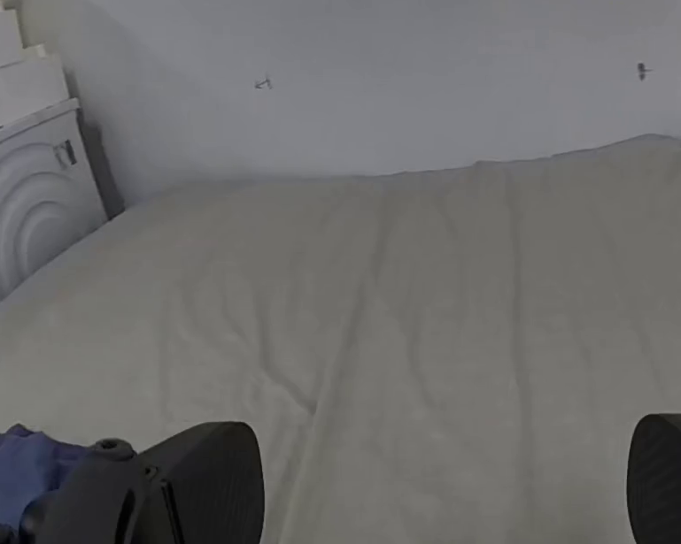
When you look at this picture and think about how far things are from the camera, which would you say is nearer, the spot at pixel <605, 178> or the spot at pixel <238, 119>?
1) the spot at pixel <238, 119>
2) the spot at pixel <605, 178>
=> 2
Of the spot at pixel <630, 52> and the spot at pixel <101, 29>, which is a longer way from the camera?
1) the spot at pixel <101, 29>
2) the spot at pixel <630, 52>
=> 1
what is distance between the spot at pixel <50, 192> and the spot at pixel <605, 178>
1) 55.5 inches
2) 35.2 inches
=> 1
